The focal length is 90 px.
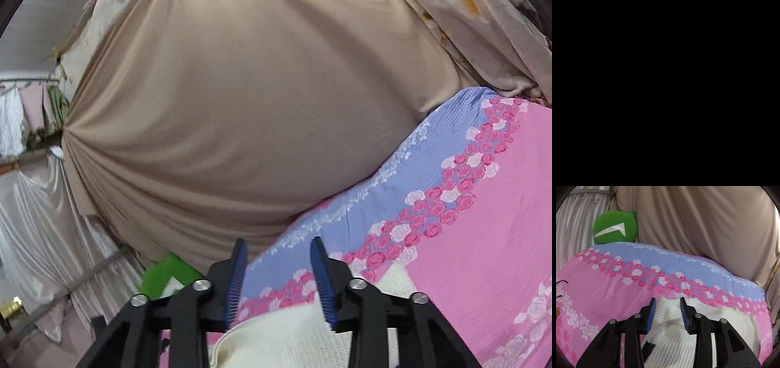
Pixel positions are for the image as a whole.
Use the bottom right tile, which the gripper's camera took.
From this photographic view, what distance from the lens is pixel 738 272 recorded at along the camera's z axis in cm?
48.4

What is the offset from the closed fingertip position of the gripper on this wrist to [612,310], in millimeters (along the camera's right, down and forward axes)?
(-144, 53, 50)

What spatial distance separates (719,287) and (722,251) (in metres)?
0.24

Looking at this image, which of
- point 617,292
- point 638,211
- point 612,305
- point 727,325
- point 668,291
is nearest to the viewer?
point 727,325

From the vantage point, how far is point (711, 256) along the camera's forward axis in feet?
1.67

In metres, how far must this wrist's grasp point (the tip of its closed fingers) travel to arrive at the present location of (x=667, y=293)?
0.14

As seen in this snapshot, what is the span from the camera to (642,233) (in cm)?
52.0

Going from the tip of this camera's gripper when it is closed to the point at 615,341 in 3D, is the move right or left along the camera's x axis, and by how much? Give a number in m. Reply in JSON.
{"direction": "left", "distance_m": 0.039}

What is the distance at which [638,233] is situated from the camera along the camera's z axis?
534 mm

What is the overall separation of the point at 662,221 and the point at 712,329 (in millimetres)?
553

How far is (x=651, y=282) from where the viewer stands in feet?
0.93

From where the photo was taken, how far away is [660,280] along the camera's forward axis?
30.0 centimetres

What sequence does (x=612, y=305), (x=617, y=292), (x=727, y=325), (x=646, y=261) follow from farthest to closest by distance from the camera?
1. (x=646, y=261)
2. (x=617, y=292)
3. (x=612, y=305)
4. (x=727, y=325)

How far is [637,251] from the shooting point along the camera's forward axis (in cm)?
39.8

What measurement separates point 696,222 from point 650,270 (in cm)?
35.4

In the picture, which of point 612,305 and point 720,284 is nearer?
point 612,305

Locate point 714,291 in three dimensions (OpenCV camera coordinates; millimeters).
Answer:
(200, 62, 326)

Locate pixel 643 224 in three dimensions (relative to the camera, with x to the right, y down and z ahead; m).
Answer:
(-0.159, -0.347, 0.474)

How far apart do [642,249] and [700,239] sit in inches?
13.19

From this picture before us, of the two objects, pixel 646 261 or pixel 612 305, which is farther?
pixel 646 261

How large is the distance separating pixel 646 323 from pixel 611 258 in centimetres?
38.8

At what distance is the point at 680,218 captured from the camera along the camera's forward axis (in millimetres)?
413

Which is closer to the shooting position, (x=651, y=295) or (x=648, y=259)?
(x=651, y=295)

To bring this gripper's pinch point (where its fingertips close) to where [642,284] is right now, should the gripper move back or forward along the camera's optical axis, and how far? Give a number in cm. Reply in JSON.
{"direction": "forward", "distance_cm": 14.0}

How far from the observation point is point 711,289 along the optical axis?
1.090 feet

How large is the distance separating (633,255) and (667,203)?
355mm

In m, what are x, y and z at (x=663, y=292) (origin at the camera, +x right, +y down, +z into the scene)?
(-0.013, 0.048, 0.269)
